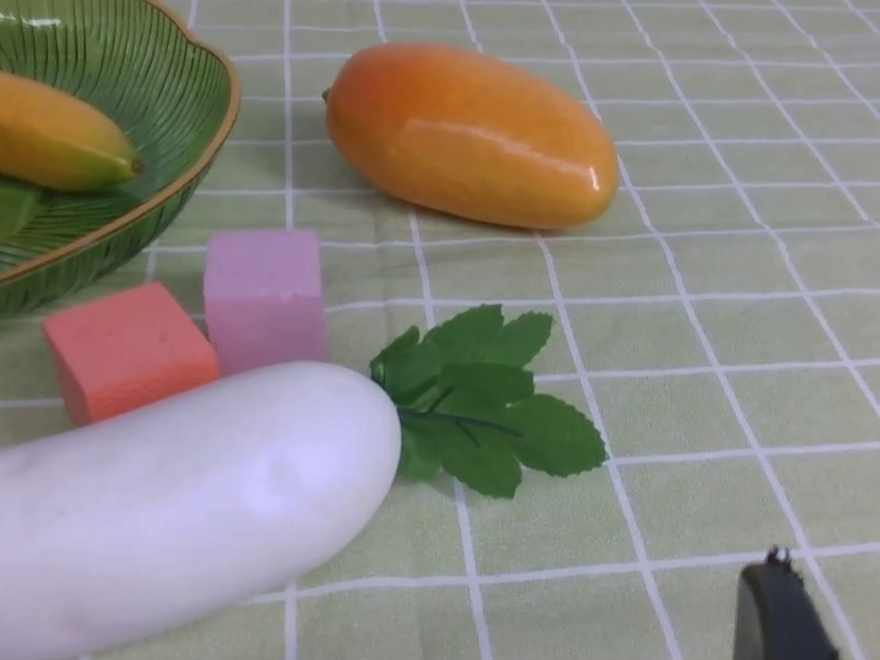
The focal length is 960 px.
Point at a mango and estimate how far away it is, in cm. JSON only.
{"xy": [470, 132], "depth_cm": 35.4}
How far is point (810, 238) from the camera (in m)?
0.395
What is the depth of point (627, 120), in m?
0.461
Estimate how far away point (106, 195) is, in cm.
37.3
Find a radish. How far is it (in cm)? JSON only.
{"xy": [120, 511], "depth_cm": 20.3}
